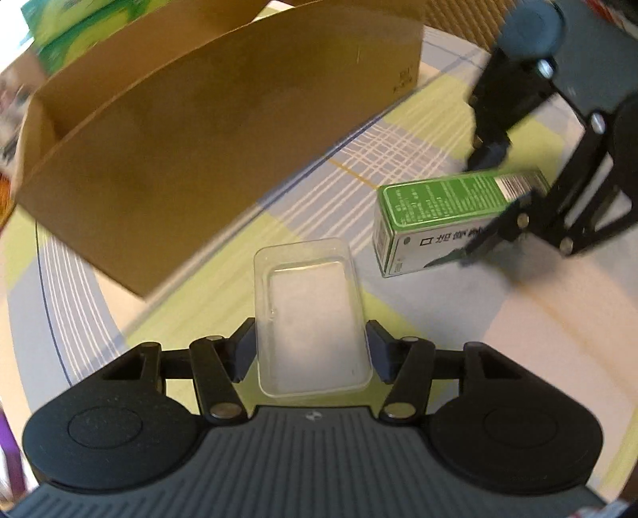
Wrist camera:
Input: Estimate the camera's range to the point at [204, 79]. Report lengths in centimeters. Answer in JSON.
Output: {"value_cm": 12.2}
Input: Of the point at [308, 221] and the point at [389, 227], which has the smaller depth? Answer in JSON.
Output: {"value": "point at [389, 227]"}
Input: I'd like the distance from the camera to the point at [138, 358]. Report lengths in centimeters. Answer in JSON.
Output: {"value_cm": 8.0}
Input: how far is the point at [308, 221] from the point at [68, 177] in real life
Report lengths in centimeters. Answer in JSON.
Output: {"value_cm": 15.4}
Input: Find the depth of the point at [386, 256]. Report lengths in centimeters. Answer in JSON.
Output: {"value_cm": 16.0}
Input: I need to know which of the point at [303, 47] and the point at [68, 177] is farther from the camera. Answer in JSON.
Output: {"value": "point at [303, 47]"}
